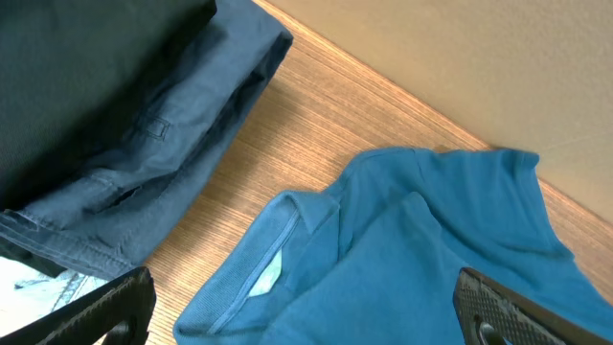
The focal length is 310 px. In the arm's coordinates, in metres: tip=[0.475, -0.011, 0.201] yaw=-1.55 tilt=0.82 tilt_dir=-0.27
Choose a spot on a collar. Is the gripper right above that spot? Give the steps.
Collar: at (275, 247)
Going straight down, the gripper lands at: (238, 277)
Gap right in the image ≈ 0.033 m
Gap up in the image ≈ 0.027 m
Image right, in the arm's axes = (cos(yaw), sin(yaw)) = (cos(-1.55), sin(-1.55)) = (0.021, -1.000)
Image up, in the arm's axes = (-sin(yaw), cos(yaw)) = (1.000, 0.021)
Move = gap right × image right + gap up × image up = 0.033 × (0.021, -1.000) + 0.027 × (1.000, 0.021) = (0.028, -0.032) m
Target = tip + move = (0.475, -0.011) + (0.028, -0.032) = (0.503, -0.043) m
Distance to move = √(0.028² + (-0.032)²) = 0.043 m
Lined up (within 0.02 m)? 0.043 ≥ 0.02, so no
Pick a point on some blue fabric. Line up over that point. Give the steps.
Blue fabric: at (432, 250)
Going straight down, the gripper lands at: (238, 277)
Gap right in the image ≈ 0.213 m
Gap up in the image ≈ 0.030 m
Image right, in the arm's axes = (cos(yaw), sin(yaw)) = (cos(-1.55), sin(-1.55)) = (0.021, -1.000)
Image up, in the arm's axes = (-sin(yaw), cos(yaw)) = (1.000, 0.021)
Move = gap right × image right + gap up × image up = 0.213 × (0.021, -1.000) + 0.030 × (1.000, 0.021) = (0.034, -0.212) m
Target = tip + move = (0.475, -0.011) + (0.034, -0.212) = (0.509, -0.223) m
Distance to move = √(0.034² + (-0.212)²) = 0.215 m
Already lined up (within 0.02 m)? 0.215 ≥ 0.02, so no
